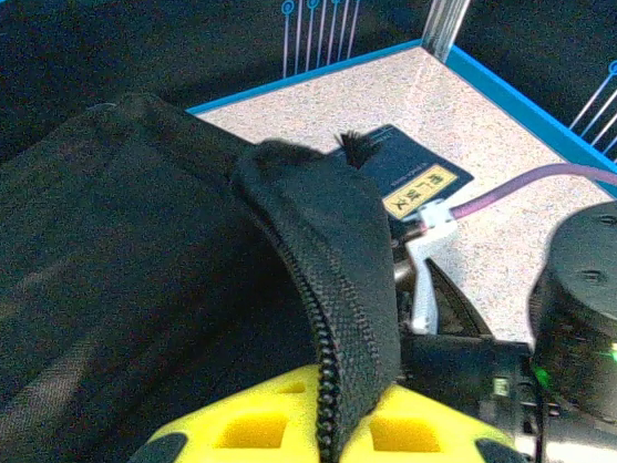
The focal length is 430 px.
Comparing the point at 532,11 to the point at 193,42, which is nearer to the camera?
the point at 193,42

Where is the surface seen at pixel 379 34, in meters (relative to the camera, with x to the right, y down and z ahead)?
(0.105, -0.291, 0.633)

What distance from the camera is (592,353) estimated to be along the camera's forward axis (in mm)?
122

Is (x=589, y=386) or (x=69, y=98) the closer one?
(x=589, y=386)

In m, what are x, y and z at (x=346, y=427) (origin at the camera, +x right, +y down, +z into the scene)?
(0.006, 0.029, 0.064)

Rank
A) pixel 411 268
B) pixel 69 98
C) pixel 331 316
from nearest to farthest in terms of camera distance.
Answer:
1. pixel 331 316
2. pixel 411 268
3. pixel 69 98

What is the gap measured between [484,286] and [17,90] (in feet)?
1.558

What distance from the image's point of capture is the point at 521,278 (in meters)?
0.418

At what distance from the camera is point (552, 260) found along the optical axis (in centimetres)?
13.1

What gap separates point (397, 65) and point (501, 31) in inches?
6.34

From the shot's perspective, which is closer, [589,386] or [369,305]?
[369,305]

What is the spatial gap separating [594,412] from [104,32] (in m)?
0.469

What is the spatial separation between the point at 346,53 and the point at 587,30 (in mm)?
309

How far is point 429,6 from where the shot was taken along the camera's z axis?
2.136 feet

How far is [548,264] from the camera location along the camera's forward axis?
13.2cm

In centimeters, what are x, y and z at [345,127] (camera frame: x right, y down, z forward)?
(4.4, -12.5, 52.3)

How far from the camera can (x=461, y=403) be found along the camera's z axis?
17.2 centimetres

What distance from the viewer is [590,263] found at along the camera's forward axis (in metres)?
0.127

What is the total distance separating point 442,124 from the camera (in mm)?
548

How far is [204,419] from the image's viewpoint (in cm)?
6.8

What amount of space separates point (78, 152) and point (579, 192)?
0.531 metres

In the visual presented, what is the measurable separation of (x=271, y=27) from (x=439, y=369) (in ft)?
1.515

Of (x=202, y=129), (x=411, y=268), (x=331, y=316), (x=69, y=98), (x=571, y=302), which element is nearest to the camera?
(x=331, y=316)
